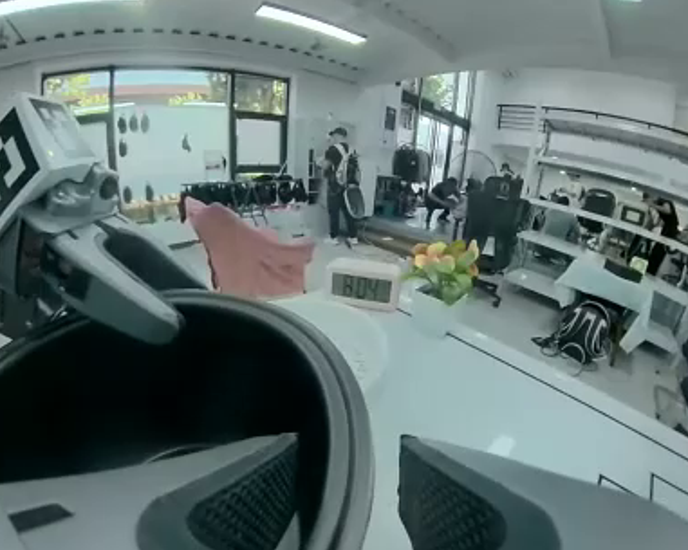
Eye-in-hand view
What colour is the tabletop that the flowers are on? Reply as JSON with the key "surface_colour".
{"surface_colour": "white"}
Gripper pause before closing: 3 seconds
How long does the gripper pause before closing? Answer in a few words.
3 seconds
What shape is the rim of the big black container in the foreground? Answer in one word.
Round
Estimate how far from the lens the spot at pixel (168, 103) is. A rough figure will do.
3.1 meters
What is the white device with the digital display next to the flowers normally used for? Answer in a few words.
Telling the time
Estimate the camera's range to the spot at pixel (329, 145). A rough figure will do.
4.1 meters
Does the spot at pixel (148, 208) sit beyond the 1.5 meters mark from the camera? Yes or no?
yes
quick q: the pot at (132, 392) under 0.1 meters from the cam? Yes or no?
no
